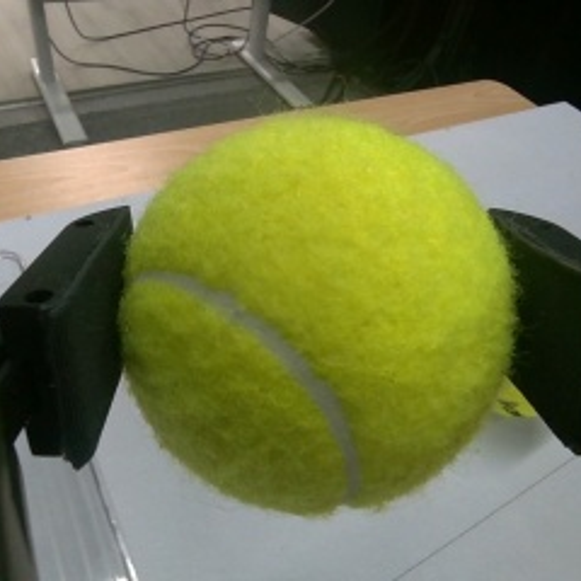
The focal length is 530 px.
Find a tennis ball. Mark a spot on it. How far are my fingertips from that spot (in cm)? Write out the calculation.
Where the fingertips would meet: pixel (296, 267), depth ≈ 10.8 cm
Tennis ball: pixel (318, 313), depth ≈ 7.5 cm
Forward = object depth - fingertip depth = 7.5 - 10.8 = -3.3 cm
Right of the fingertips ≈ 0.2 cm
Down from the fingertips ≈ 0.8 cm
Distance = √(forward² + right² + down²) = √((-3.3)² + 0.2² + 0.8²) = 3.4 cm
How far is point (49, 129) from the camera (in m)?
1.568
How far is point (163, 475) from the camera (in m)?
0.253
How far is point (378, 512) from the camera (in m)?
0.257
